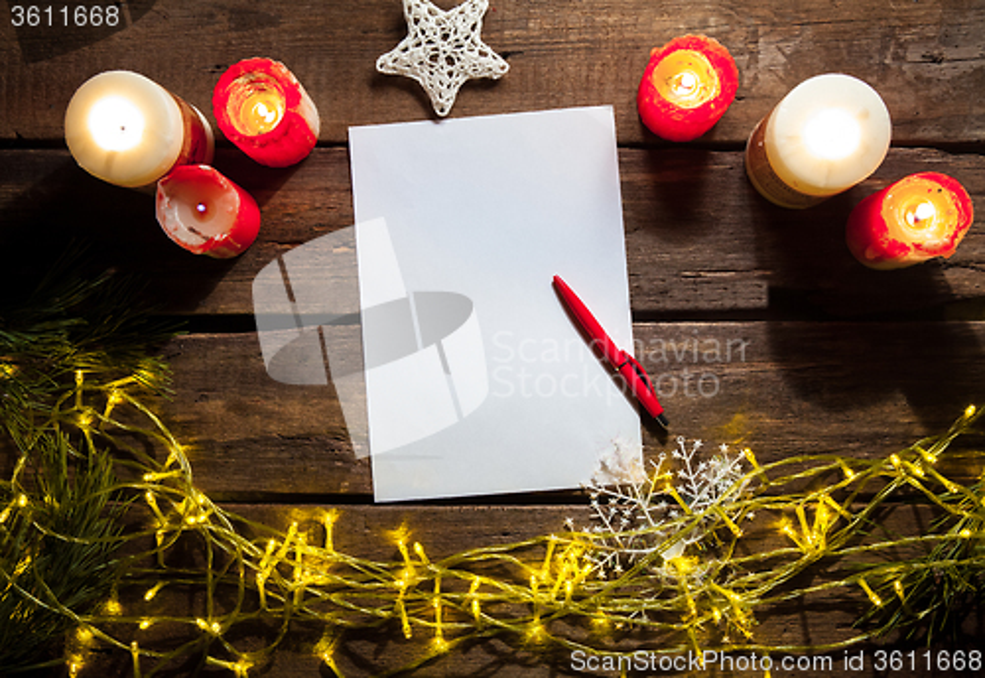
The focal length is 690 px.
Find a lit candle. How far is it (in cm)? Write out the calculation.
Pixel: (132, 129)
Edge pixels: (65, 117), (213, 144)
Apparent span = √((213 − 65)² + (144 − 117)²) = 150 px
True span ≈ 10.2 cm
Distance = focal length × true span / apparent span = 690 × 10.2 / 150 = 46.9 cm
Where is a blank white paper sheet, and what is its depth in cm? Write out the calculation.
Pixel: (491, 300)
Edge pixels: (487, 493), (491, 119)
Apparent span = √((491 − 487)² + (493 − 119)²) = 374 px
True span ≈ 27.9 cm
Distance = focal length × true span / apparent span = 690 × 27.9 / 374 = 51.5 cm
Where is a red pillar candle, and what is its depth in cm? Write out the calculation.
Pixel: (911, 221)
Edge pixels: (850, 245), (970, 198)
Apparent span = √((970 − 850)² + (245 − 198)²) = 129 px
True span ≈ 8.8 cm
Distance = focal length × true span / apparent span = 690 × 8.8 / 129 = 47.1 cm
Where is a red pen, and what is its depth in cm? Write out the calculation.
Pixel: (613, 353)
Edge pixels: (554, 276), (666, 426)
Apparent span = √((666 − 554)² + (426 − 276)²) = 187 px
True span ≈ 13.6 cm
Distance = focal length × true span / apparent span = 690 × 13.6 / 187 = 50.2 cm
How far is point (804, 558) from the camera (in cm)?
48.1
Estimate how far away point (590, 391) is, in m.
0.513
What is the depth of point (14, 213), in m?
0.524
